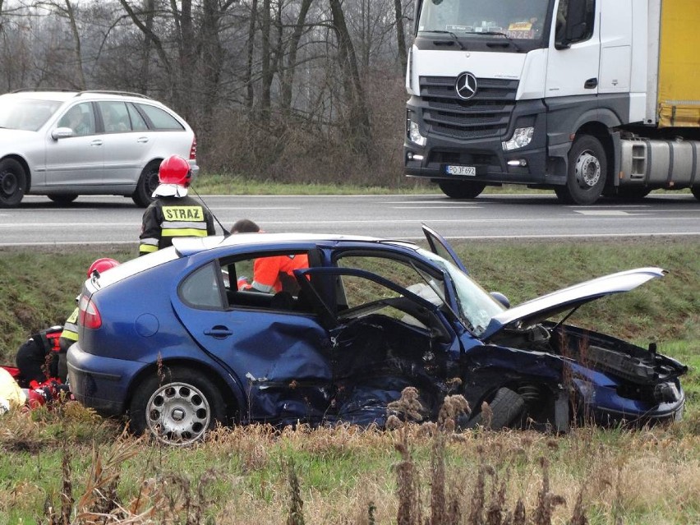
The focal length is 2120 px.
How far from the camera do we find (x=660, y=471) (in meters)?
10.4

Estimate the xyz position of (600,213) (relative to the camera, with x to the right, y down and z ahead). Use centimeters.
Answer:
(412, -81, 3484)

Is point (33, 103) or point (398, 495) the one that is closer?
point (398, 495)

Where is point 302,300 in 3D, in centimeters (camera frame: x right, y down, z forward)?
(-29, 24, 1321)

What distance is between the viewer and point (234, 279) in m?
14.6

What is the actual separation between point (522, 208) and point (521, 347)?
2327 centimetres

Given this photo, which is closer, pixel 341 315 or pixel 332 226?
pixel 341 315

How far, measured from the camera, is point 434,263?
13492 mm

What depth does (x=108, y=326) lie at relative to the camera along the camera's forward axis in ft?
41.5

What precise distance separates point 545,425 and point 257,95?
47.2 metres

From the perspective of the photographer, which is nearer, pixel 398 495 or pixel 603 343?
pixel 398 495

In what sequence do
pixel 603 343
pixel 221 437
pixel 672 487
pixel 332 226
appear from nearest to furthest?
pixel 672 487, pixel 221 437, pixel 603 343, pixel 332 226

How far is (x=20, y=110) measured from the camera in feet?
106

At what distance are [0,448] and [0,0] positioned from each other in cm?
5409

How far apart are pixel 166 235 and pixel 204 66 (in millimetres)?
45064

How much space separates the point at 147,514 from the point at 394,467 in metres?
0.99

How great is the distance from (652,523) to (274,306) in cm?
495

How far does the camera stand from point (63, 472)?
805cm

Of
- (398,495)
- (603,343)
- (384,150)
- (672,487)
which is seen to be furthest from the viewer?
(384,150)

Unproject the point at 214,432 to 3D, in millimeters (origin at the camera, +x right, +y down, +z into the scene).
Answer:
(-787, 984, 12250)

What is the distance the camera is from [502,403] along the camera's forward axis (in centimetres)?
1285

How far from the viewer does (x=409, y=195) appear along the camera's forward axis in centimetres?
4172

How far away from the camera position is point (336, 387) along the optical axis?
42.4 ft
